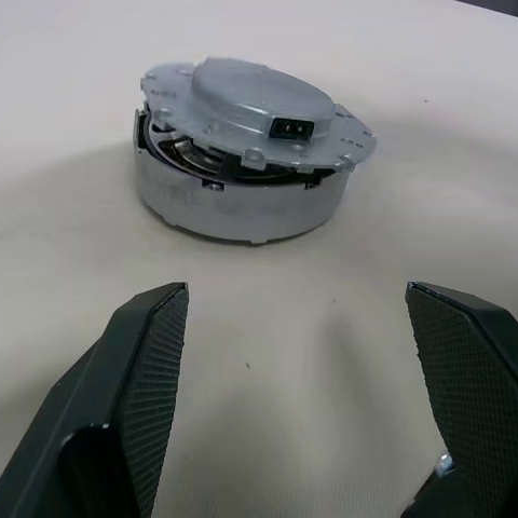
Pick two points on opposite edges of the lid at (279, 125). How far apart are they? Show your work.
Physical size ≈ 9.1 cm
Edge pixels: (150, 70), (361, 160)
Apparent size = √((361 - 150)² + (160 - 70)²) = 229 px
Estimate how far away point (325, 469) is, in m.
0.104
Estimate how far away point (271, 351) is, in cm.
12.6
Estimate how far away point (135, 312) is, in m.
0.077
